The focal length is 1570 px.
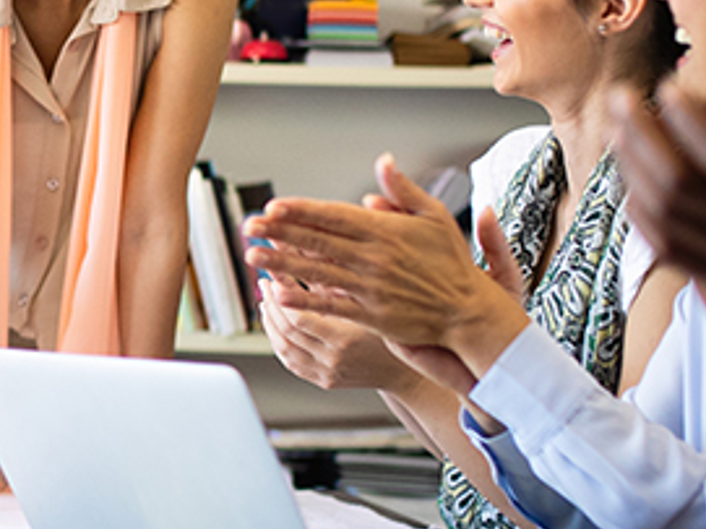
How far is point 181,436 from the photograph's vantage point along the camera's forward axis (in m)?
0.94

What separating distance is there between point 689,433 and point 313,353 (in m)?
0.30

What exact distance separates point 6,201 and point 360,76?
1.10 meters

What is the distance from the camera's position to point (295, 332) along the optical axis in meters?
1.36

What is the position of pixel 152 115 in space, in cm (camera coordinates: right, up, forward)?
(-25, 19, 197)

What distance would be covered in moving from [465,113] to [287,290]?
2091 mm

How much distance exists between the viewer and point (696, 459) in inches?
46.2

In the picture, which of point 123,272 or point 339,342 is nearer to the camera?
point 339,342

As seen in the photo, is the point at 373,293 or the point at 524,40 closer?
the point at 373,293

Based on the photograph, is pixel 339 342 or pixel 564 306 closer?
pixel 339 342

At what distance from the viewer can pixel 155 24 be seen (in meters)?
1.99

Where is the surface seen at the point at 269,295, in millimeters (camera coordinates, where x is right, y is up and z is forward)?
(-68, -25, 1283)

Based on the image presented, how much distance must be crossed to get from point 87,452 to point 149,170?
988 mm

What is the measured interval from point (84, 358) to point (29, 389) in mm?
76

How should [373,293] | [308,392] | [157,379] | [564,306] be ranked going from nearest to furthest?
[157,379] → [373,293] → [564,306] → [308,392]

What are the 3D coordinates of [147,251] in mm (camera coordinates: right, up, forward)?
(-258, 16, 1964)

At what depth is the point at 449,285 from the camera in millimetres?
1140

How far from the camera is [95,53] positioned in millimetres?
2014

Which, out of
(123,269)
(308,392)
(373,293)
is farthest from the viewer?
(308,392)

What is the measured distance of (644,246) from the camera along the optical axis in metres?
1.48

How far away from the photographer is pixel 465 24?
3.05m

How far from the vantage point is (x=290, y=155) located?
3.20 meters

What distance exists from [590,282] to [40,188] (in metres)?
0.80
